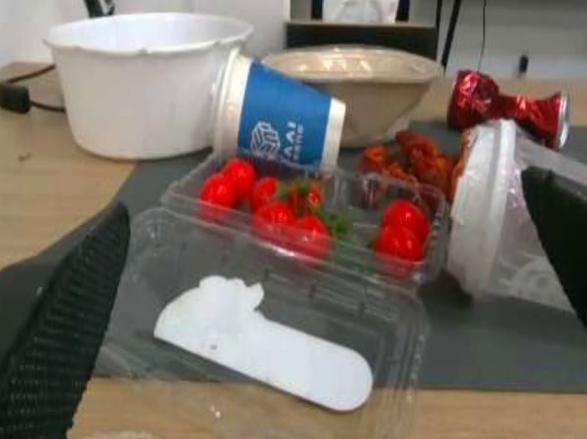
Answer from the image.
**In the real world, how long is the toppled blue paper cup?
[A] 21 in
[B] 10 in
[C] 5 in
[D] 44 in**
C

